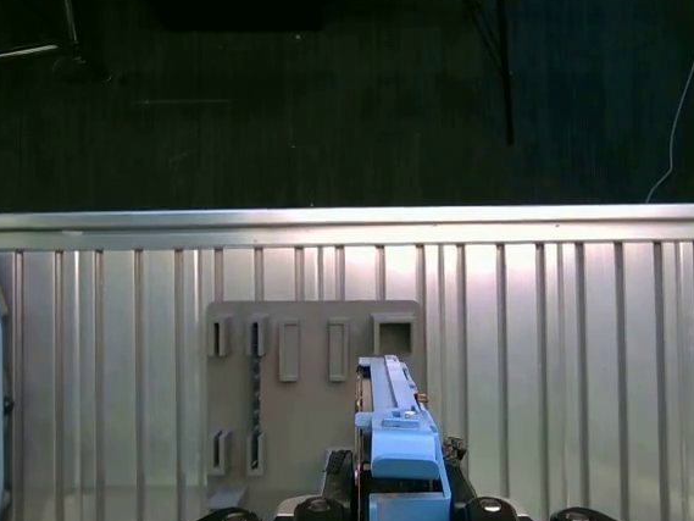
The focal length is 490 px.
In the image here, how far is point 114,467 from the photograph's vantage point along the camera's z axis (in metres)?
0.471

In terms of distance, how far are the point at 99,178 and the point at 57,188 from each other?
114 mm

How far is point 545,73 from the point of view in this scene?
129.0cm

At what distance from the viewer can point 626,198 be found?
1267 mm

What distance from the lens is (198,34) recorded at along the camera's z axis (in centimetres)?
130.6

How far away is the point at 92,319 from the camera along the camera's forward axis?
18.79 inches

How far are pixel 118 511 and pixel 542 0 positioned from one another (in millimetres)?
1476

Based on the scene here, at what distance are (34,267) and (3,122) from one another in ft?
3.579

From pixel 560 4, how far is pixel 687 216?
108.6 cm

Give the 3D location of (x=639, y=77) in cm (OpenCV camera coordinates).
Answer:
(79.6, -49.8, 128.7)

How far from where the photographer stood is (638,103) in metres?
1.282

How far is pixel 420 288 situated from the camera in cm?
47.6

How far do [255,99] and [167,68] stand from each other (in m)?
0.248

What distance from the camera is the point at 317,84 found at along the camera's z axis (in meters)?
1.295

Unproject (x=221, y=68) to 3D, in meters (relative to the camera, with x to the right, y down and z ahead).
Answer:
(-0.333, -0.508, 1.301)

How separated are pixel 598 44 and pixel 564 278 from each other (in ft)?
3.684

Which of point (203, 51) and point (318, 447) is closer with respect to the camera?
point (318, 447)

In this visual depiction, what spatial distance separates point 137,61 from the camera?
4.284ft

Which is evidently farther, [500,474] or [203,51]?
[203,51]

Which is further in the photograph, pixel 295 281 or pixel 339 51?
pixel 339 51

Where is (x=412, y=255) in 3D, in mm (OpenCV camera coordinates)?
(65, -5, 476)
